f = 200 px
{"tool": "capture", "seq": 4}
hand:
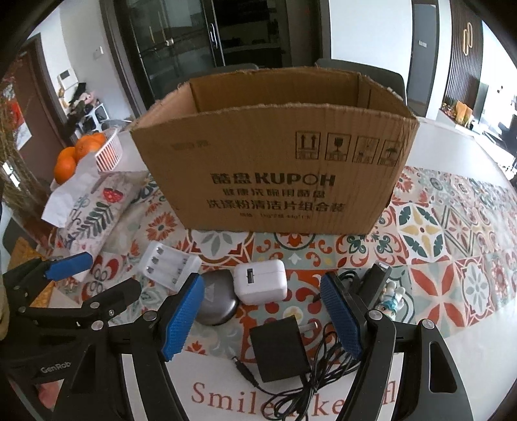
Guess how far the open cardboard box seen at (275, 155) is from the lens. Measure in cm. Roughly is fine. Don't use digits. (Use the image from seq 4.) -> fourteen centimetres
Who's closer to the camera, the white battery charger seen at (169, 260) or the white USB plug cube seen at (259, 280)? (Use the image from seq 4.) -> the white USB plug cube
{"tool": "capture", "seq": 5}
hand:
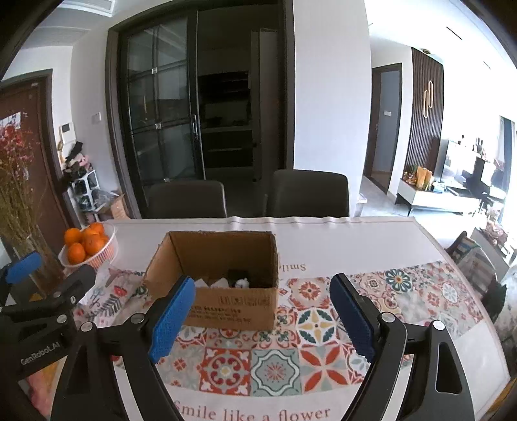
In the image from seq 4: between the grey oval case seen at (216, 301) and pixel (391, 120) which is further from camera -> the grey oval case seen at (216, 301)
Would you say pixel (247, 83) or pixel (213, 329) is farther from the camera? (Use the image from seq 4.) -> pixel (247, 83)
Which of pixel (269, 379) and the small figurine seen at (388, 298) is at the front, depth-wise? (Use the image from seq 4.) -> pixel (269, 379)
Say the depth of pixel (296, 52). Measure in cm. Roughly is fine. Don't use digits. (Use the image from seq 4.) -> one hundred five centimetres
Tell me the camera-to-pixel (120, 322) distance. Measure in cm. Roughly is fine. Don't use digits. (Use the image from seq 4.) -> eighteen centimetres
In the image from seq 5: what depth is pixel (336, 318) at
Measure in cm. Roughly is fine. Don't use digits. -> thirty-eight centimetres
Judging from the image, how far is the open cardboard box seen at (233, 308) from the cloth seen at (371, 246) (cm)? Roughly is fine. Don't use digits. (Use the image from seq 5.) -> fifty centimetres
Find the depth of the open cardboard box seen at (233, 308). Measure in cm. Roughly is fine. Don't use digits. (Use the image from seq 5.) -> thirty-one centimetres
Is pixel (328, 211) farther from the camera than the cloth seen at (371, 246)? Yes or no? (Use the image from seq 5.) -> yes
